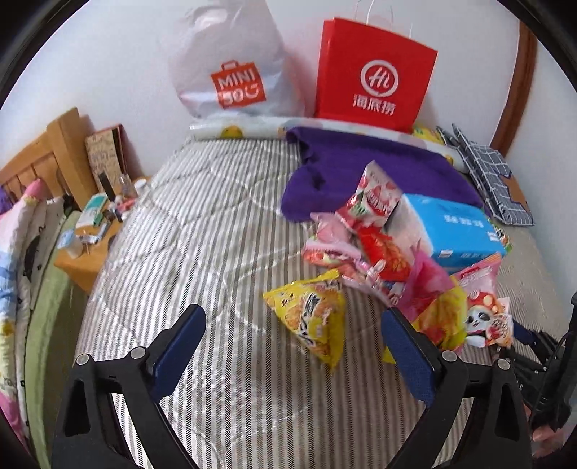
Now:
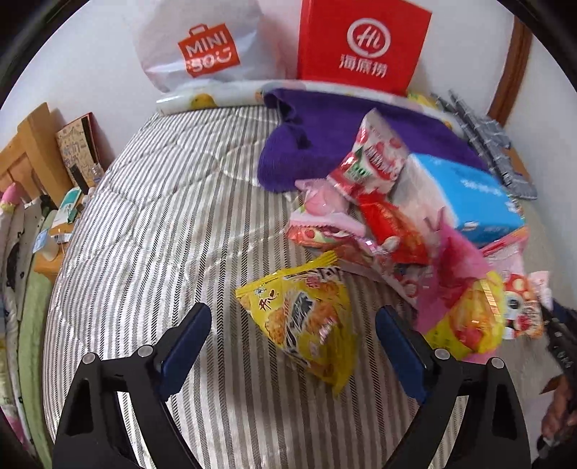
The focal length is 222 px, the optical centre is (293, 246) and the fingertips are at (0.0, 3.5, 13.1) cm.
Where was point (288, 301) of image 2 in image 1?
[303, 299]
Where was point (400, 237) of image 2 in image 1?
[387, 261]
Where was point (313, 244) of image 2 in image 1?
[322, 263]
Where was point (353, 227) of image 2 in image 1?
[353, 252]
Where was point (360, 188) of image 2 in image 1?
[360, 222]
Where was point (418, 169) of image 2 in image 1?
[408, 207]
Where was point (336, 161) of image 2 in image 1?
[343, 199]
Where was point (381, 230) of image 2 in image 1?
[374, 255]
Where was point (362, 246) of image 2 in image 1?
[358, 267]
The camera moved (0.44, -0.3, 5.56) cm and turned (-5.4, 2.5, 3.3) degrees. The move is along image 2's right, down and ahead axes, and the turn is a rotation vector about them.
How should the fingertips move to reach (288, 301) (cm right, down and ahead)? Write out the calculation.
Match in image 1: (303, 299)
Lens distortion: small
Corrected for the turn = (303, 299) rotated by (5.4, -2.5, -3.3) degrees = (296, 277)
Disparity in y = 277 − 301 = -24 px
Pixels from centre = 277 − 246 = 31 px
Depth = (focal length × move down − pixels from centre × move ahead) ÷ disparity = (222 × (-0.3) − 31 × 5.56) ÷ (-24) = (-66.6 − 172.36) ÷ (-24) = -238.96 ÷ (-24) = 10.0 cm
Right of the camera = (x − centre x) × depth ÷ focal length = (288 − 293) × 10.0 ÷ 222 = -0.2 cm
Down from the camera = (y − centre y) × depth ÷ focal length = (301 − 246) × 10.0 ÷ 222 = 2.5 cm
From the fingertips = (right, down, depth) − fingertips = (-0.2, 2.5, 10.0) − (0.0, 3.5, 13.1) = (-0.2, -1.0, -3.1) cm
Would the fingertips close on that exact spot? maybe
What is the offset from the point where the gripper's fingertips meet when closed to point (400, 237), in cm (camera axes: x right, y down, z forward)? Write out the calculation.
Match in image 1: (387, 261)
Lens distortion: small
Corrected for the turn = (387, 261) rotated by (5.4, -2.5, -3.3) degrees = (376, 235)
Disparity in x = 376 − 400 = -24 px
Pixels from centre = 376 − 293 = 83 px
Depth = (focal length × move right − pixels from centre × move ahead) ÷ disparity = (222 × 0.44 − 83 × 5.56) ÷ (-24) = (97.68 − 461.48) ÷ (-24) = -363.8 ÷ (-24) = 15.2 cm
Right of the camera ≈ 8.1 cm
Down from the camera ≈ -0.7 cm
From the fingertips = (right, down, depth) − fingertips = (8.1, -0.7, 15.2) − (0.0, 3.5, 13.1) = (8.1, -4.2, 2.1) cm
Would the fingertips close on that exact spot? no
